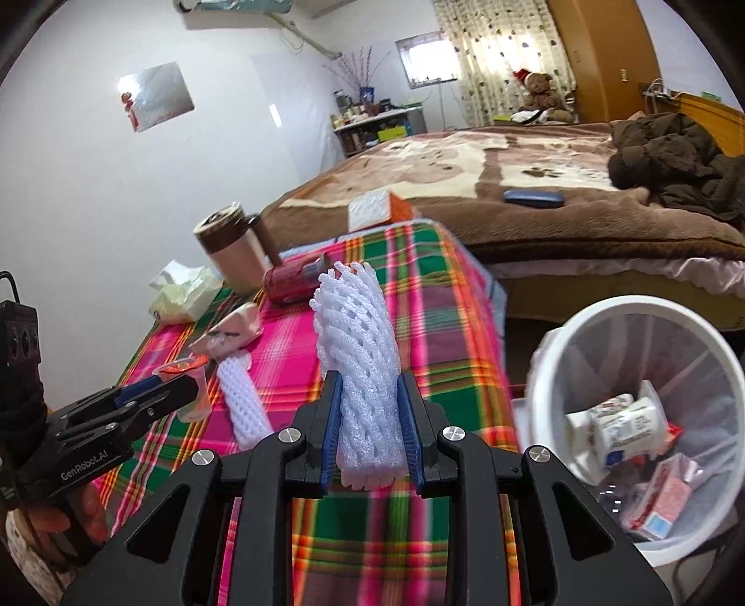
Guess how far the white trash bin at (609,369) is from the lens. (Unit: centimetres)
22.6
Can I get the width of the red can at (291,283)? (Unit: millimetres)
53
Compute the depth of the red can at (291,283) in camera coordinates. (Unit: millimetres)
339
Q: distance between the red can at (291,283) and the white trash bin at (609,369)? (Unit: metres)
0.386
